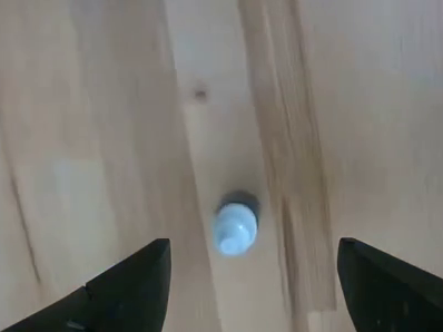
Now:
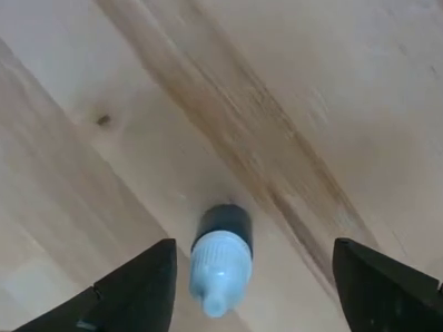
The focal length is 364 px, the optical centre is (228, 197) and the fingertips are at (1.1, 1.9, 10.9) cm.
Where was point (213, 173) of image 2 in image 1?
[252, 167]
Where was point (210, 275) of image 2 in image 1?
[232, 227]
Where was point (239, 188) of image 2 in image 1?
[264, 187]
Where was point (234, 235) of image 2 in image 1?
[252, 213]
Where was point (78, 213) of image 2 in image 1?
[143, 147]
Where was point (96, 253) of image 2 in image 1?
[138, 183]
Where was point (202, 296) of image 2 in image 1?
[221, 238]
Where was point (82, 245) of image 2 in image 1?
[132, 171]
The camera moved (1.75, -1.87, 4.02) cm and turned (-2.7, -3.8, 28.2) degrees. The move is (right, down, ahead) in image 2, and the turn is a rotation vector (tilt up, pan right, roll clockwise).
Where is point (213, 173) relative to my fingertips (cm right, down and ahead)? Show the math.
Same point in image 1: (252, 167)
Lens distortion: small
Corrected for the turn = (252, 167) rotated by (2.7, 3.8, -28.2) degrees = (254, 136)
Parallax in x = 254 − 213 = 41 px
Pixels from centre = 254 − 228 = 26 px
Depth = (focal length × move right − pixels from centre × move ahead) / parallax = (364 × 1.75 − 26 × 4.02) / 41 = (637 − 104.52) / 41 = 532.48 / 41 = 13.0 cm
Right of the camera = (x − centre x) × depth / focal length = (213 − 228) × 13.0 / 364 = -0.5 cm
Down from the camera = (y − centre y) × depth / focal length = (173 − 197) × 13.0 / 364 = -0.9 cm
From the fingertips = (right, down, depth) − fingertips = (-0.5, -0.9, 13.0) − (1.1, 1.9, 10.9) = (-1.6, -2.8, 2.1) cm
Between the fingers? no
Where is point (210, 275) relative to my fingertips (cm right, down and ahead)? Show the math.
Same point in image 1: (232, 227)
Lens distortion: small
Corrected for the turn = (232, 227) rotated by (2.7, 3.8, -28.2) degrees = (265, 199)
Parallax in y = 199 − 275 = -76 px
Pixels from centre = 199 − 197 = 2 px
Depth = (focal length × move down − pixels from centre × move ahead) / parallax = (364 × (-1.87) − 2 × 4.02) / (-76) = (-680.68 − 8.04) / (-76) = -688.72 / (-76) = 9.1 cm
Right of the camera = (x − centre x) × depth / focal length = (210 − 228) × 9.1 / 364 = -0.4 cm
Down from the camera = (y − centre y) × depth / focal length = (275 − 197) × 9.1 / 364 = 1.9 cm
From the fingertips = (right, down, depth) − fingertips = (-0.4, 1.9, 9.1) − (1.1, 1.9, 10.9) = (-1.5, 0.0, -1.8) cm
Between the fingers? yes
